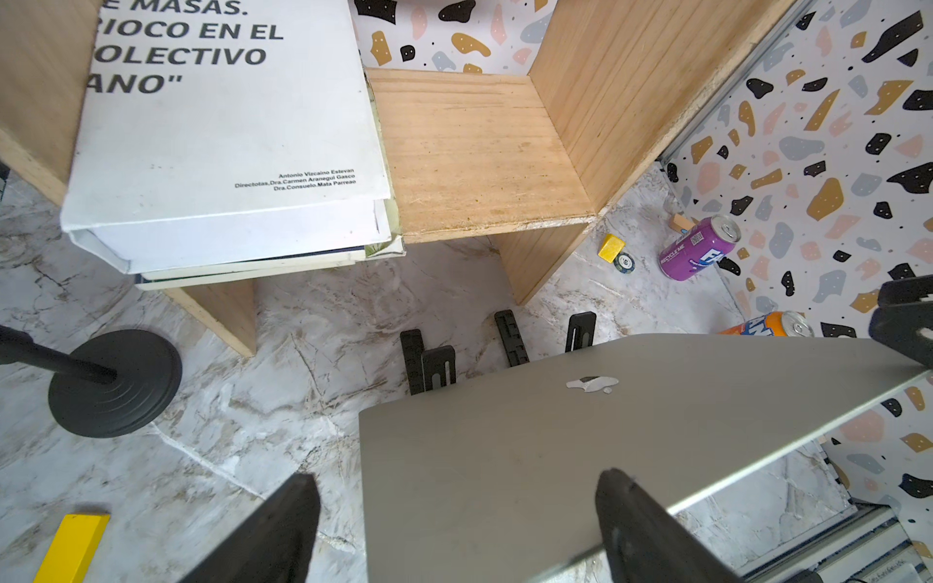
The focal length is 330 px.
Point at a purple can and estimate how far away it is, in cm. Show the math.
Position in the image: (699, 247)
Endpoints: (688, 233), (713, 265)
Apparent size = √((713 − 688)² + (265 − 233)²) = 41 px
Actual size ≈ 6.3 cm
Depth = focal length × actual size ÷ apparent size = 330 × 6.3 ÷ 41 = 50.7 cm
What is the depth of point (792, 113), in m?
0.567
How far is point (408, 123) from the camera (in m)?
0.319
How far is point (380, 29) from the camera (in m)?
0.441
